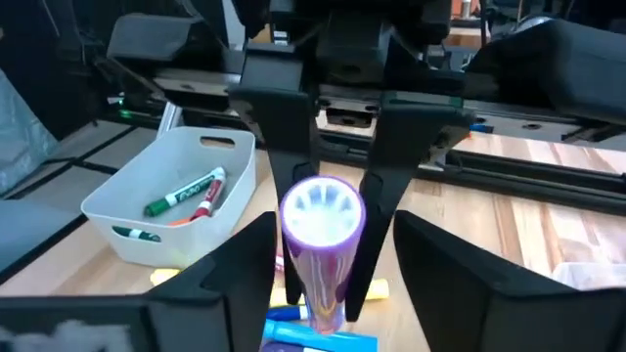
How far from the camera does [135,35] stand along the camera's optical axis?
11.3 centimetres

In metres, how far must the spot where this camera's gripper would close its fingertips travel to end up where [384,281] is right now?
0.241

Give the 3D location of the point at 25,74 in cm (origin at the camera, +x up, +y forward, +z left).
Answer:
(67.4, 212.7, 191.5)

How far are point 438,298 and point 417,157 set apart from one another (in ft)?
0.149

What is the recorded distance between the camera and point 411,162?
0.107m

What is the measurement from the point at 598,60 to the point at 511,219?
376 millimetres

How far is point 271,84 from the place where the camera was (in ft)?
0.354

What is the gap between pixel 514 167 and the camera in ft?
1.565

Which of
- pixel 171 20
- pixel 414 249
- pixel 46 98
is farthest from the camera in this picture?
pixel 46 98

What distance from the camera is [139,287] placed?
13.40 inches

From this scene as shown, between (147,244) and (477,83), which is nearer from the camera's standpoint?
(477,83)

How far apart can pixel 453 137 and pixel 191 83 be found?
10.5 cm

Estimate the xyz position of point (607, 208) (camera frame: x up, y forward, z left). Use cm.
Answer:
(-4.4, 41.0, -38.6)

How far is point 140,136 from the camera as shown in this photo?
258.7cm

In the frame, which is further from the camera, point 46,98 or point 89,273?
point 46,98

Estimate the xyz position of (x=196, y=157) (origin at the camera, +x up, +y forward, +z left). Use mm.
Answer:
(26, 489, 176)

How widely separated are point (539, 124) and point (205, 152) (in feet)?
1.442

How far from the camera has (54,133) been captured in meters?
2.503

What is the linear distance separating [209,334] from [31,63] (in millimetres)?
2913

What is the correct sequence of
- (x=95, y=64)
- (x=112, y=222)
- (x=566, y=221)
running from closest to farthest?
1. (x=112, y=222)
2. (x=566, y=221)
3. (x=95, y=64)

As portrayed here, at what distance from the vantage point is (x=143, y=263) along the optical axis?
1.186 ft

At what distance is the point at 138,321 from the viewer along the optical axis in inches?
1.42

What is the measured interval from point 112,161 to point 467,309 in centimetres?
263.7

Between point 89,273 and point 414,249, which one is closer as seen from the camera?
point 414,249

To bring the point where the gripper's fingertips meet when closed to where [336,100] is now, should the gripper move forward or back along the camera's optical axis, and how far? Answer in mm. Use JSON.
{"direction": "forward", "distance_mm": 19}

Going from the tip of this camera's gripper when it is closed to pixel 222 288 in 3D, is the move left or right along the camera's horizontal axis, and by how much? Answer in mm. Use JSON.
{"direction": "left", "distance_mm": 27}

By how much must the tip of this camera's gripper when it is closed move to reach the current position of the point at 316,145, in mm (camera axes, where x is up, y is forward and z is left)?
(30, 15, 8)
